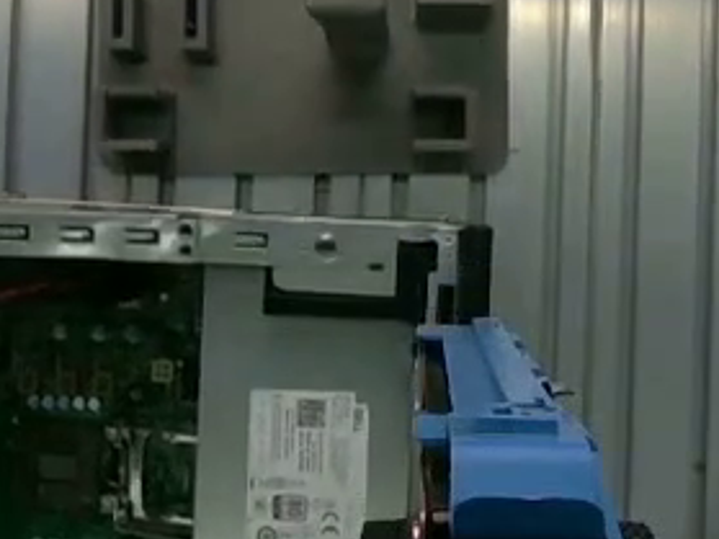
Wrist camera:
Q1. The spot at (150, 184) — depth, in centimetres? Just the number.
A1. 53

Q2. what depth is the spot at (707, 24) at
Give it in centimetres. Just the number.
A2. 51

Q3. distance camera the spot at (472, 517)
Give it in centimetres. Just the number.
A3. 13

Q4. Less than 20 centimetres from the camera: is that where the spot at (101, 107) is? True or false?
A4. false

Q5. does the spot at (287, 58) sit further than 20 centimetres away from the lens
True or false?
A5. true

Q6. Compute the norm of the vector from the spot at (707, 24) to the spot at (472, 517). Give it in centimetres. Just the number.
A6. 45

